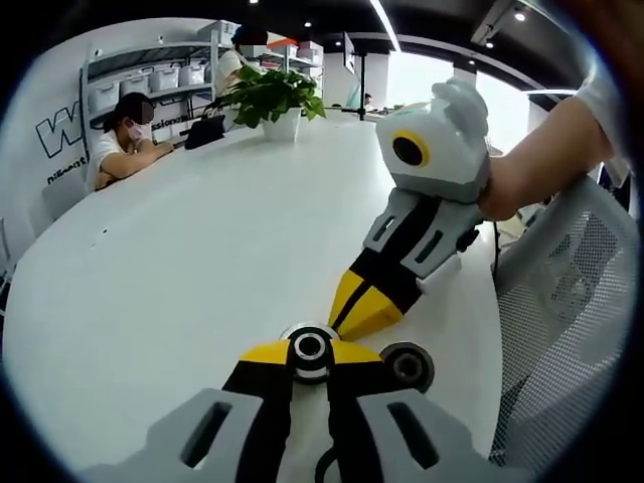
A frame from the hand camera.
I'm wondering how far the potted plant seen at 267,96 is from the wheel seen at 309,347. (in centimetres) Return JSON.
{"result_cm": 72.4}
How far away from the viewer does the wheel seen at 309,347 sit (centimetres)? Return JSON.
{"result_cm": 12.5}
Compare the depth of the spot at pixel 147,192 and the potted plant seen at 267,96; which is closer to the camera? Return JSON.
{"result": "spot at pixel 147,192"}
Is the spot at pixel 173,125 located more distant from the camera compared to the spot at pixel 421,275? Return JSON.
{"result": true}
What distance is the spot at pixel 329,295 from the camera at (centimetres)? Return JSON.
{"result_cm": 17.9}
